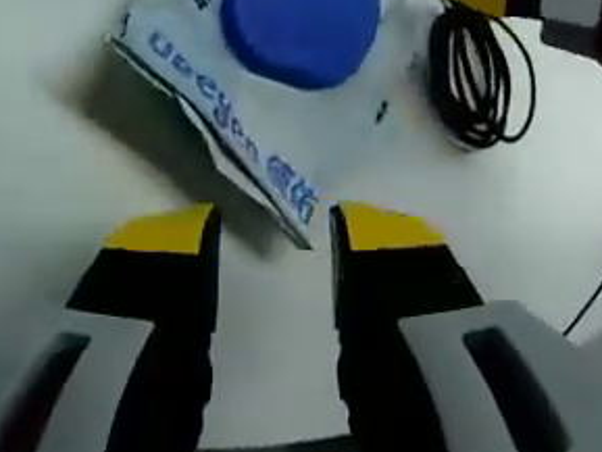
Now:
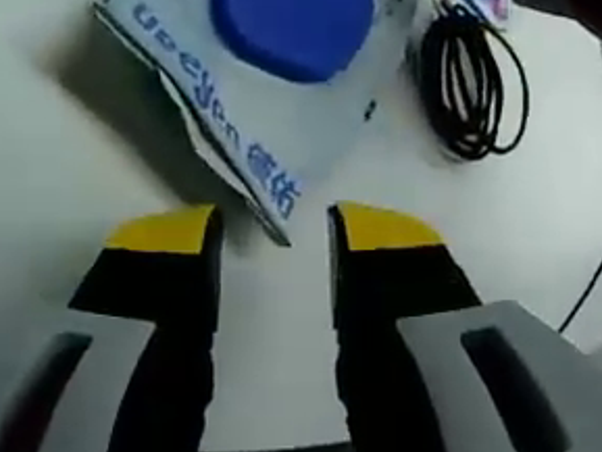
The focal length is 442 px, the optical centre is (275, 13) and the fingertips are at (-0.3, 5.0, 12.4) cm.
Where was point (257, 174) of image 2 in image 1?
[277, 184]
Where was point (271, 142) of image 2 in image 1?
[288, 152]
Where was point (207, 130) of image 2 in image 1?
[227, 148]
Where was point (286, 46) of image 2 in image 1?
[297, 56]
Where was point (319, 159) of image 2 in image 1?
[333, 164]
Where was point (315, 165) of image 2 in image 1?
[329, 170]
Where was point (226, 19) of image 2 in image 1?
[237, 35]
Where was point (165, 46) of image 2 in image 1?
[182, 72]
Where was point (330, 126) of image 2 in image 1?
[343, 130]
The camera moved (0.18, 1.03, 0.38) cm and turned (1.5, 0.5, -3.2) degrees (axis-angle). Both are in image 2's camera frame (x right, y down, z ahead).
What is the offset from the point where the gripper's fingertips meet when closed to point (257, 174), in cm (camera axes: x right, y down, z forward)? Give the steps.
Same point in image 1: (277, 184)
Lens distortion: too large to triangulate
Depth by eye ≈ 14.2 cm
Right of the camera ≈ -0.6 cm
Down from the camera ≈ 5.4 cm
From the fingertips = (right, down, depth) - fingertips = (-0.6, 5.4, 14.2) - (-0.3, 5.0, 12.4) = (-0.3, 0.4, 1.8) cm
Between the fingers? no
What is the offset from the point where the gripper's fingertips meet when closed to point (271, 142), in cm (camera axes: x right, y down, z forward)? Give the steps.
Same point in image 1: (288, 152)
Lens distortion: too large to triangulate
Depth by eye ≈ 15.9 cm
Right of the camera ≈ -0.1 cm
Down from the camera ≈ 4.8 cm
From the fingertips = (right, down, depth) - fingertips = (-0.1, 4.8, 15.9) - (-0.3, 5.0, 12.4) = (0.2, -0.2, 3.5) cm
Between the fingers? no
